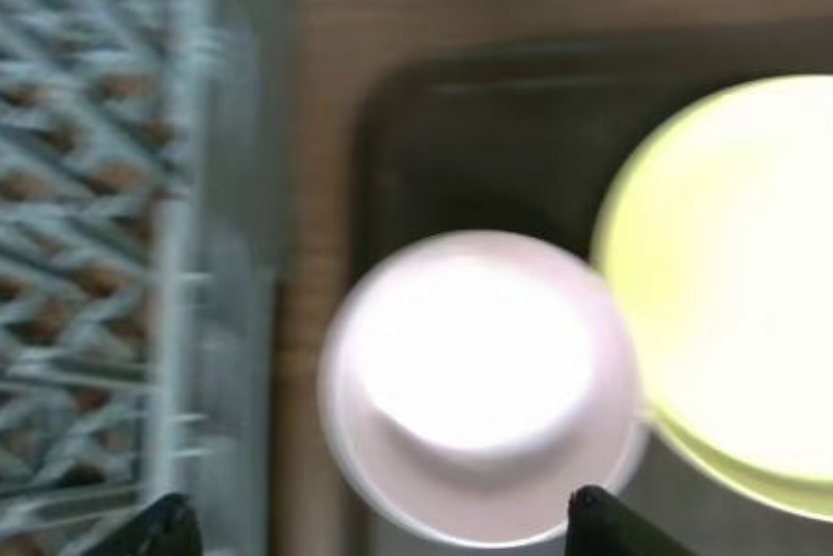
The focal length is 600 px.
Moving the yellow plate at pixel 776,251 which way, left or right, would make it less off-centre in the picture?
left
Does the right side of the frame lie nearer to the yellow plate at pixel 776,251 than the left side does?
yes
